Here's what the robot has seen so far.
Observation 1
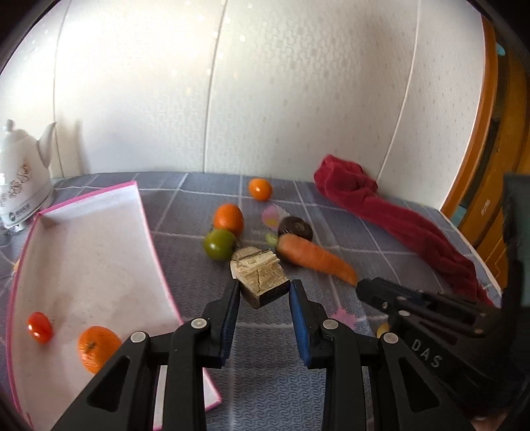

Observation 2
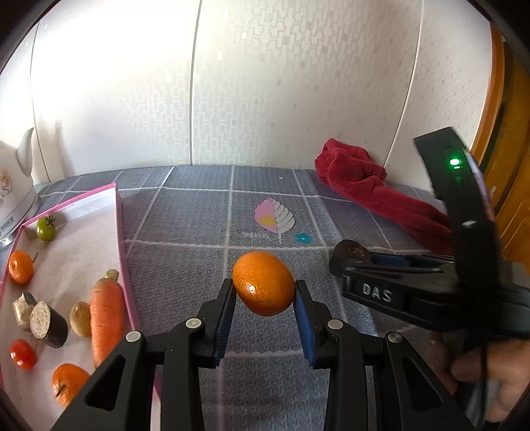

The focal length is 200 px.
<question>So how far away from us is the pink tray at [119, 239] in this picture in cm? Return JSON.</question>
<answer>{"estimate_cm": 15.5}</answer>
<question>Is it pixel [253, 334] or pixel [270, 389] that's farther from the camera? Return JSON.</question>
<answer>{"estimate": "pixel [253, 334]"}</answer>
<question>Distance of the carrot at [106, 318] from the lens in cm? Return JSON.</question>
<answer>{"estimate_cm": 10.1}</answer>
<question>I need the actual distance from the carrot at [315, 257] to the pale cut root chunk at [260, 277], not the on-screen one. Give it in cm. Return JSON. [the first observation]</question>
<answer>{"estimate_cm": 11.1}</answer>
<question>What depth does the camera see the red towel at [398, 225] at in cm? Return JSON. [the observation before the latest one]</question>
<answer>{"estimate_cm": 28.6}</answer>
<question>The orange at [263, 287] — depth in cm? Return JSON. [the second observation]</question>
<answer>{"estimate_cm": 10.2}</answer>
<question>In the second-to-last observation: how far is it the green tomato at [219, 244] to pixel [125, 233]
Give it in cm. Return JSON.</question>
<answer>{"estimate_cm": 13.1}</answer>
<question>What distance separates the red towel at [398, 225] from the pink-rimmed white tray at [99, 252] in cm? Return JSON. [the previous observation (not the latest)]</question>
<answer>{"estimate_cm": 42.9}</answer>
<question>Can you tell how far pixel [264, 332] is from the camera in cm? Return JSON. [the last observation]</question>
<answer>{"estimate_cm": 14.2}</answer>
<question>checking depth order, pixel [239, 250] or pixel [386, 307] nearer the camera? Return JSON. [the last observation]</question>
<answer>{"estimate": "pixel [386, 307]"}</answer>
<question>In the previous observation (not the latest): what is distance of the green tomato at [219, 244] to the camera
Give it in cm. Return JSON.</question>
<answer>{"estimate_cm": 19.5}</answer>
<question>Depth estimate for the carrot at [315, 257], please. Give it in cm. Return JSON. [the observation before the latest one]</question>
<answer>{"estimate_cm": 21.1}</answer>
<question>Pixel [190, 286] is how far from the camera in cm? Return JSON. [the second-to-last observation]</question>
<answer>{"estimate_cm": 18.0}</answer>
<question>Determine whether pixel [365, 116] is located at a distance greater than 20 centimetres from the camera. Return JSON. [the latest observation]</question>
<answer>{"estimate": true}</answer>
